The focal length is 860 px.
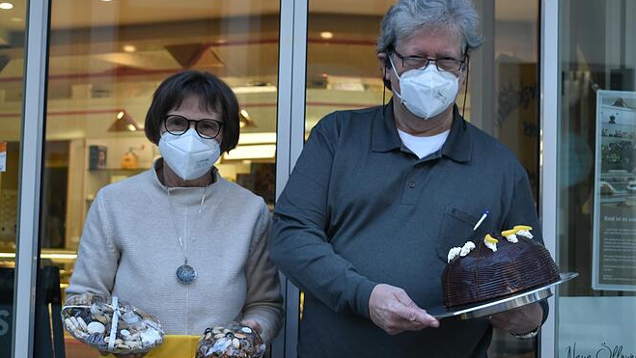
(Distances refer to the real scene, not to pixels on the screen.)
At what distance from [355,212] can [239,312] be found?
48 cm

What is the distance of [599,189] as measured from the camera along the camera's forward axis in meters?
2.99

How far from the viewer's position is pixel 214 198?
7.82ft

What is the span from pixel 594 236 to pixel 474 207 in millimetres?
1118

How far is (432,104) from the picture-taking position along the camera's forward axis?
2064mm

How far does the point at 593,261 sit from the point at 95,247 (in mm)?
1721

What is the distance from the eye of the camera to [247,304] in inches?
94.6

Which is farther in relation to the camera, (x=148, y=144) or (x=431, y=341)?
(x=148, y=144)

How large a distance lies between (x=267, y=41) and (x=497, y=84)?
1.42 metres

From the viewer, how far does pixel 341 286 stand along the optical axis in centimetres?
187

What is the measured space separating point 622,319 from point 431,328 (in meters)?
1.23

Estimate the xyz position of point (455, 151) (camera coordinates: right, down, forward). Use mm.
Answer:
(338, -67, 2110)

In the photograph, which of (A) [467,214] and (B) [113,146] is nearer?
(A) [467,214]

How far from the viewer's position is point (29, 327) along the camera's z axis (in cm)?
315

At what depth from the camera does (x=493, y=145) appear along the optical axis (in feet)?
7.17

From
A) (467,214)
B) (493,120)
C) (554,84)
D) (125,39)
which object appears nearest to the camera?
(467,214)

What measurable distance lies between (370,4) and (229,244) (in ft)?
7.01

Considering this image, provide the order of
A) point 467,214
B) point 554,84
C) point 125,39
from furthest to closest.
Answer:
point 125,39 > point 554,84 > point 467,214

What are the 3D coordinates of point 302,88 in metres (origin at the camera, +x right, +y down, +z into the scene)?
(-0.05, -0.32, 3.04)

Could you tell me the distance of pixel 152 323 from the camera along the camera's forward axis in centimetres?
211

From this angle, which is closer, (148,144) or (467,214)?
(467,214)

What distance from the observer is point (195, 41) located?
559 centimetres

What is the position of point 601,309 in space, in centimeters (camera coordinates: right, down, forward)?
(99, 45, 298)
